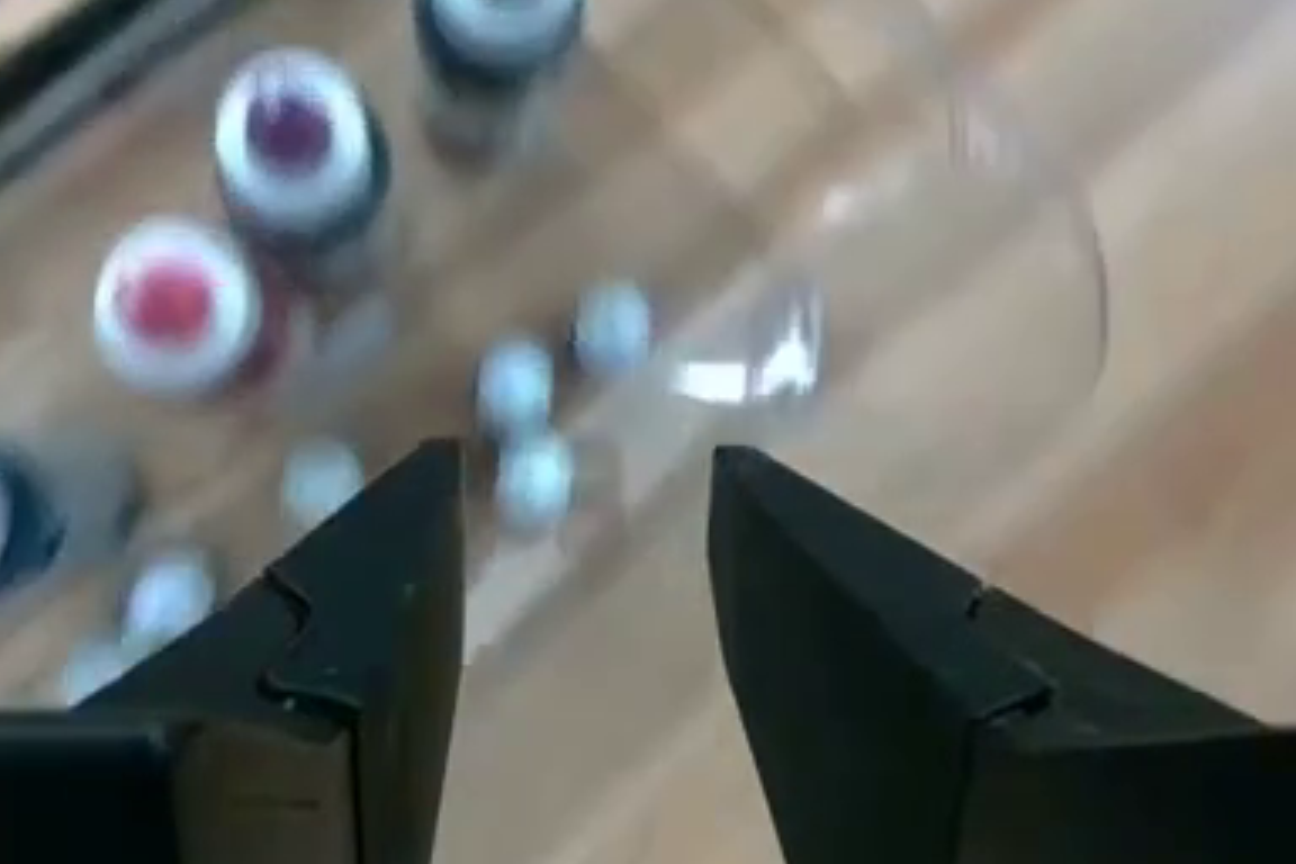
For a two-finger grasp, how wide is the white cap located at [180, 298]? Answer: Close to 1.1 in.
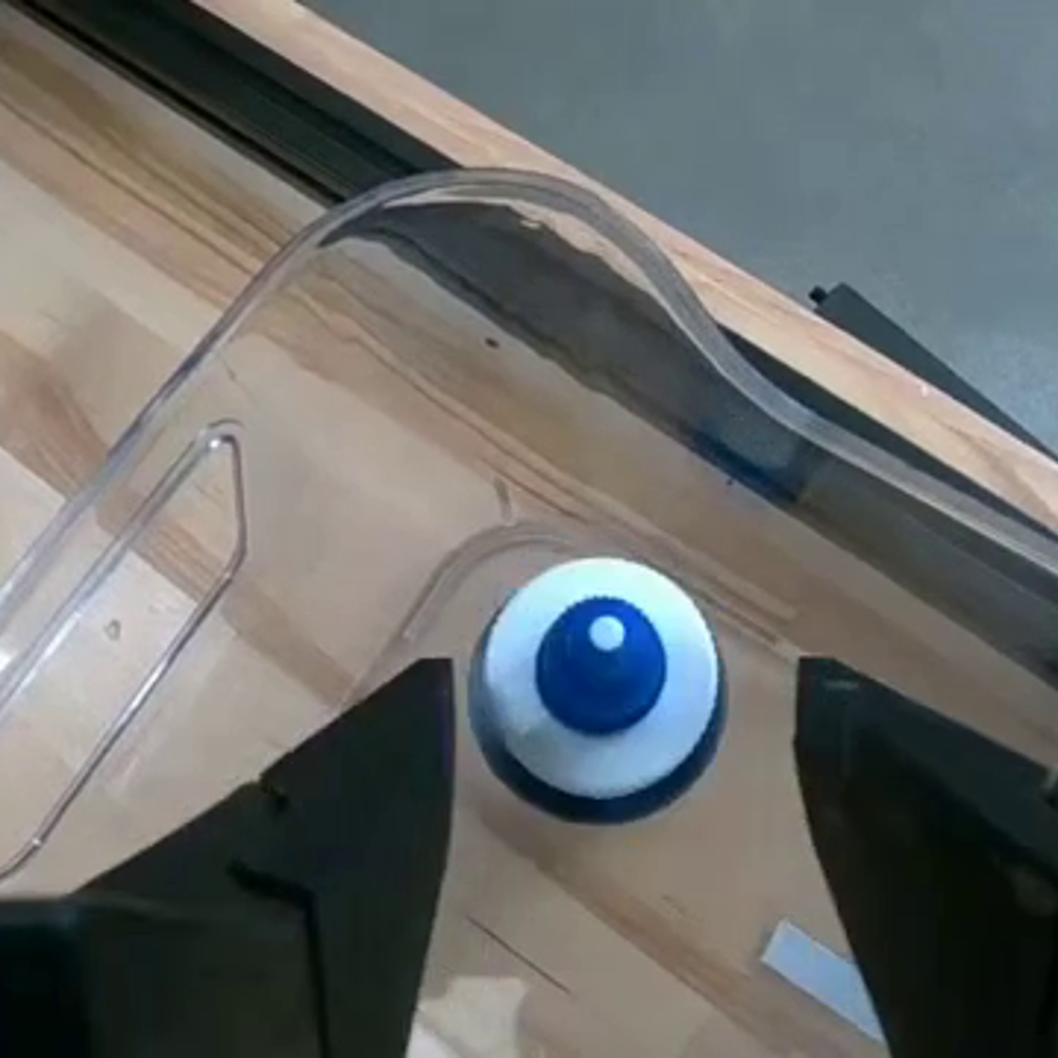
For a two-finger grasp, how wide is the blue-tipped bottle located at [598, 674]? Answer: Close to 1.1 in.
